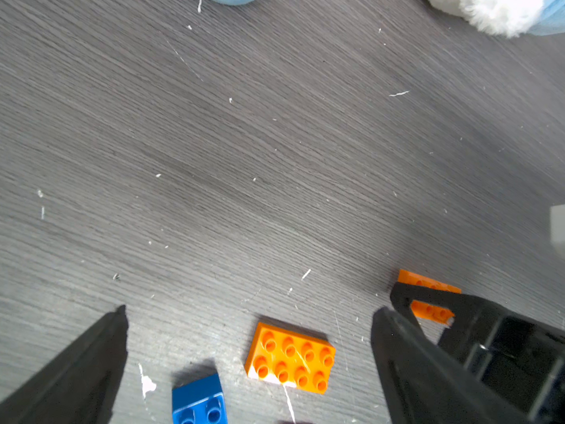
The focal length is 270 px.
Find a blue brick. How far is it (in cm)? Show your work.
Position in the image: (199, 398)
Edge pixels: (172, 405), (223, 397)
Size in pixels = √((223 - 172)² + (405 - 397)²) = 52 px
Actual size ≈ 3.1 cm
Depth = focal length · actual size / size in pixels = 270 · 3.1 / 52 = 16.1 cm
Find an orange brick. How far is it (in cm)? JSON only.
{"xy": [291, 355], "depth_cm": 18.5}
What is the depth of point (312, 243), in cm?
20.9
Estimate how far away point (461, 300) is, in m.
0.157
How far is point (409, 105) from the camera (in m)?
0.247
